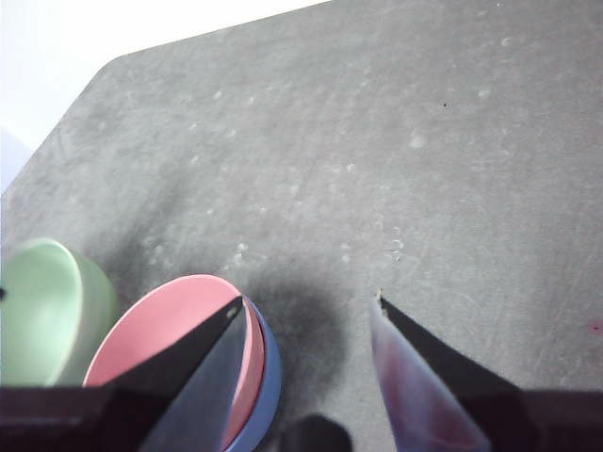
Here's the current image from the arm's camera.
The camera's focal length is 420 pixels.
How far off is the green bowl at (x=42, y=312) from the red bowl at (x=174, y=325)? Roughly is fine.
17 cm
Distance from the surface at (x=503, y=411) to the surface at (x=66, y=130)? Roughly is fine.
94 cm
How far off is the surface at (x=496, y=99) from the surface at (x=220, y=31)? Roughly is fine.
56 cm
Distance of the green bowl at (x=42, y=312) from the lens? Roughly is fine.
44 cm
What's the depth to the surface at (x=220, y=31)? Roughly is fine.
80 cm
